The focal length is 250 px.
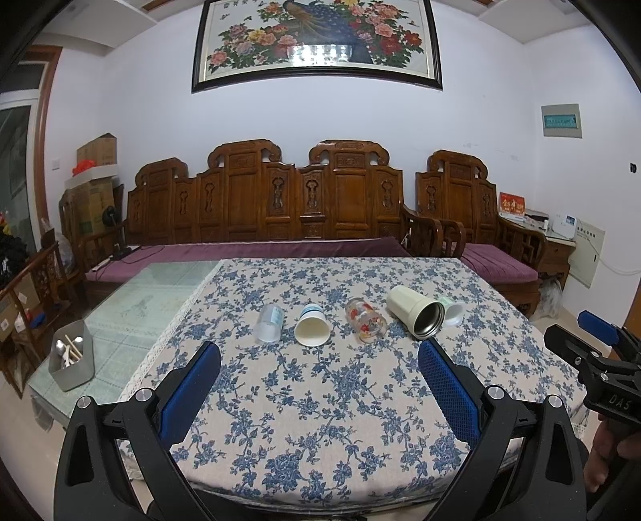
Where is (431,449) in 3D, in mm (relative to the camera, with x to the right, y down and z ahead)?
(162, 256, 262)

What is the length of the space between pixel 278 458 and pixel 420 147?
1790mm

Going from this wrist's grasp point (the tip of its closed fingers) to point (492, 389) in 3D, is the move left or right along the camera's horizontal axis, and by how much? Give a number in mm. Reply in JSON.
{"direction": "right", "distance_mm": 63}

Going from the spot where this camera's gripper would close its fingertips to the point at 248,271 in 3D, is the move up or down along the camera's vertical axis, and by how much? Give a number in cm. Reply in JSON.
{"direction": "up", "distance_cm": 3.9}

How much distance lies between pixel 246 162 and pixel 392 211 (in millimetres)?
1019

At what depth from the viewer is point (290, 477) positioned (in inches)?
9.35

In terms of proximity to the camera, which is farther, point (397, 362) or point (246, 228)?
point (246, 228)

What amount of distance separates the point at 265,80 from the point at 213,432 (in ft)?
6.094

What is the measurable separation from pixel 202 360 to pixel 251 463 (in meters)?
0.277

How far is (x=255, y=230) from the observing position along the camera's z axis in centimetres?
155.7

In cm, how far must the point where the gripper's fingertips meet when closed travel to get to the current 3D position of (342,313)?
48.1

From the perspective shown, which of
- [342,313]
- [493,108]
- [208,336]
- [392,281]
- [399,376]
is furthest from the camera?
[493,108]

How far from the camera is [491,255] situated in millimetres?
1247

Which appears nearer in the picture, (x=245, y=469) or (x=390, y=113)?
(x=245, y=469)

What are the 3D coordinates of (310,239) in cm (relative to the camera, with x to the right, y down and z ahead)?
(-6.0, -20.8, 155.0)

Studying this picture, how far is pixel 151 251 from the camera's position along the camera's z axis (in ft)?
4.657

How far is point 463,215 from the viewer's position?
4.977 ft

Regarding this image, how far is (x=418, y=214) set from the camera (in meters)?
1.281

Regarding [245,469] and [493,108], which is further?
[493,108]

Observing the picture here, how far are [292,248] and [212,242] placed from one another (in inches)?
24.05

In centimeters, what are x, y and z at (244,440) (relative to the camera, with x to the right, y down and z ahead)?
(-11.0, 24.5, 28.7)

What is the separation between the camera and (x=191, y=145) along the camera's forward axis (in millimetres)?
1441

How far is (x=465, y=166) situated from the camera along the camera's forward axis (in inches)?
56.41

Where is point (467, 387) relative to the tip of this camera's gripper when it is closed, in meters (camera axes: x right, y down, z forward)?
(0.055, 0.008, -0.059)

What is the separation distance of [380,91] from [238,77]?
3.243 ft

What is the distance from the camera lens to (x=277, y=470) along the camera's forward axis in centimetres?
24.7

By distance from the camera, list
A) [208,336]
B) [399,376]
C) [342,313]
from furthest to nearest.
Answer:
[342,313]
[208,336]
[399,376]
